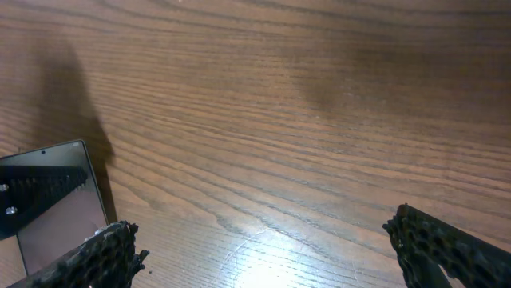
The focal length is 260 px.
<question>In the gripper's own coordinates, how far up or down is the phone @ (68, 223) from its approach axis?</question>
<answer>down by 0.125 m</answer>
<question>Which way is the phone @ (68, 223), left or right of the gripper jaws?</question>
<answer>left</answer>
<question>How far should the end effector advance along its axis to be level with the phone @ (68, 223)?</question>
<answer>about 0.145 m</answer>
